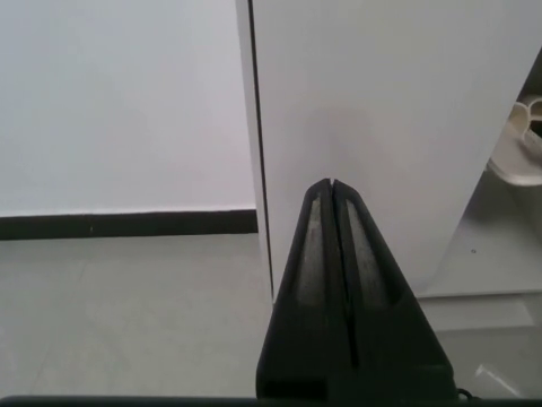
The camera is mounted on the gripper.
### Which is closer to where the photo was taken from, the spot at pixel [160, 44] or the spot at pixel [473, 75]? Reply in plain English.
In this photo, of the spot at pixel [160, 44] and the spot at pixel [473, 75], the one closer to the camera is the spot at pixel [473, 75].

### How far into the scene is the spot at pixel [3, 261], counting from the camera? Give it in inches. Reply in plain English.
The spot at pixel [3, 261] has a depth from the camera of 30.2 in.

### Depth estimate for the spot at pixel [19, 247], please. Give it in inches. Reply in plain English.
The spot at pixel [19, 247] appears at a camera distance of 31.0 in.

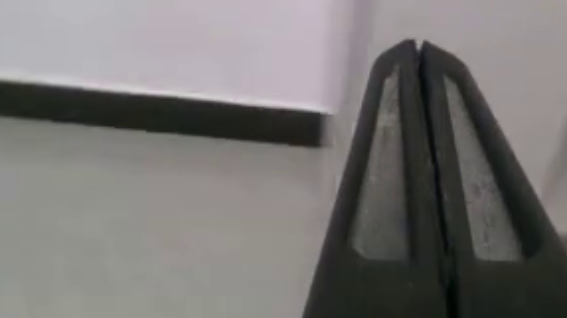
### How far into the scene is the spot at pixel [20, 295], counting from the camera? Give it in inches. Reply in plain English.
The spot at pixel [20, 295] has a depth from the camera of 32.7 in.

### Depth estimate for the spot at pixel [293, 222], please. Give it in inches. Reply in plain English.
The spot at pixel [293, 222] appears at a camera distance of 35.4 in.

